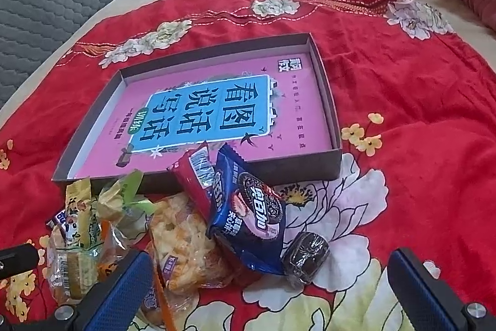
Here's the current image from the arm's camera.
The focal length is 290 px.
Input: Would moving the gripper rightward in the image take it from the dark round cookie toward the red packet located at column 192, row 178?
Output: no
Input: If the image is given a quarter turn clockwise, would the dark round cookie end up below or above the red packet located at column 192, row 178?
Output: below
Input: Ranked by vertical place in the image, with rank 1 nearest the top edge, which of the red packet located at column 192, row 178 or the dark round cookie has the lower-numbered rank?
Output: the red packet
